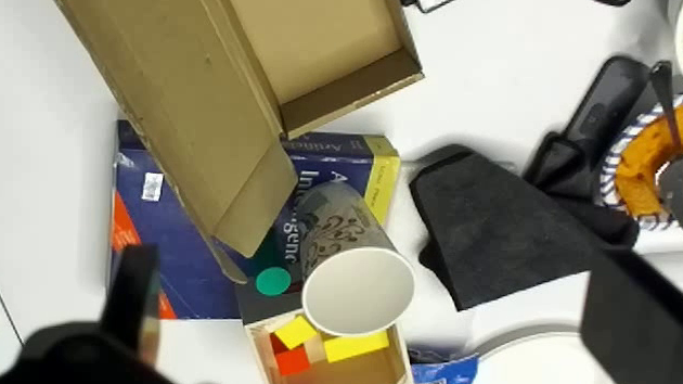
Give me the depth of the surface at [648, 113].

Roughly 73.5 cm

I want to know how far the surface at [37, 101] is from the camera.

Roughly 62.8 cm

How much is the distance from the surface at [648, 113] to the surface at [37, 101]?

Roughly 52.2 cm

